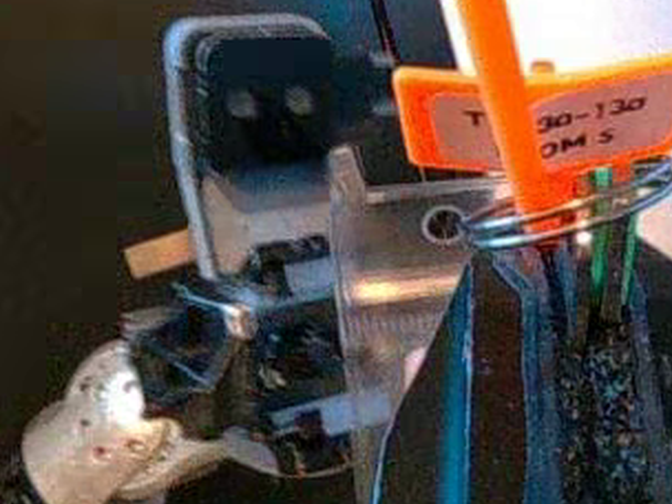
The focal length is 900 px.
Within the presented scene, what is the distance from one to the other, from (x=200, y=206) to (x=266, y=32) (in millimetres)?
53

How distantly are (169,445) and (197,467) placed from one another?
0.02 metres

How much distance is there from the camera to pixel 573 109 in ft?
0.27

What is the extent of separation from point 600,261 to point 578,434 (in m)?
0.02

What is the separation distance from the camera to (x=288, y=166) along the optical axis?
0.850ft

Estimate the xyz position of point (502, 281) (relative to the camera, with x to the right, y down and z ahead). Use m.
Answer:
(0.016, 0.003, 0.085)

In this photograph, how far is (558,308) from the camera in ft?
0.27

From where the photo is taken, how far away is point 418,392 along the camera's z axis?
0.08 metres

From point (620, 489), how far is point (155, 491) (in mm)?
298

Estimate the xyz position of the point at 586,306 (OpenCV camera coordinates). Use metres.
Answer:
(0.023, 0.005, 0.082)

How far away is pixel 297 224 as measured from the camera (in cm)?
25.8

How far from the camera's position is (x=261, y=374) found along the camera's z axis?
25.6 cm

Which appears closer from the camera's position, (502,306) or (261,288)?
(502,306)

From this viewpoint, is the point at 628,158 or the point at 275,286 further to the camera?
the point at 275,286

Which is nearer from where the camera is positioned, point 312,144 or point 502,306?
point 502,306

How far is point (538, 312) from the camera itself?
0.08m

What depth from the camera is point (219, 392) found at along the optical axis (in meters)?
0.27

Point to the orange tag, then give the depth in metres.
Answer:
[544, 124], 0.081 metres
